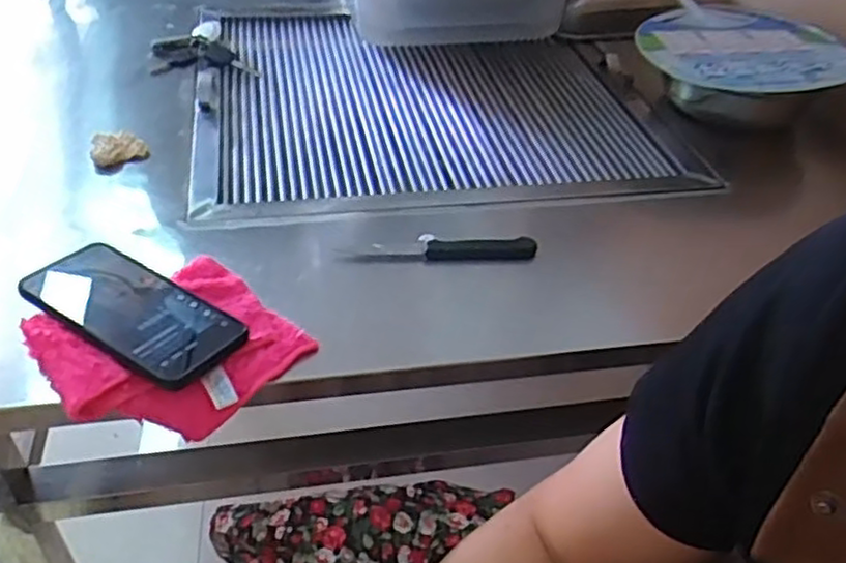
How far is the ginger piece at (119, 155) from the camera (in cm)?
67.8
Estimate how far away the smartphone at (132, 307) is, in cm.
49.5
